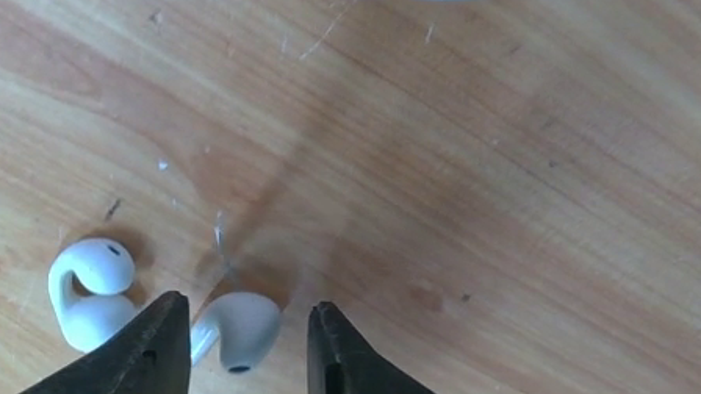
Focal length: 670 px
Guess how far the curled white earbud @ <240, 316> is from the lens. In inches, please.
6.0
